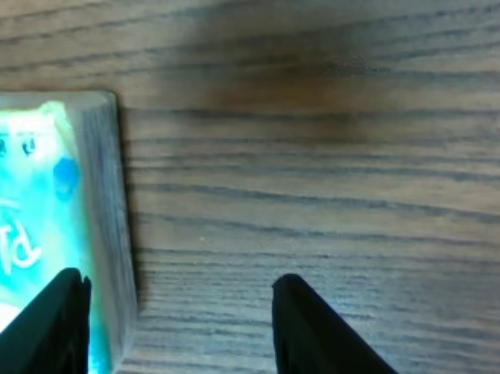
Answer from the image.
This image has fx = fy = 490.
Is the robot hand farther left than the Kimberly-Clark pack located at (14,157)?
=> no
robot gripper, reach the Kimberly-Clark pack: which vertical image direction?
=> up
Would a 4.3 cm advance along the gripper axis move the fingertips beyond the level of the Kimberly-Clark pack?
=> yes
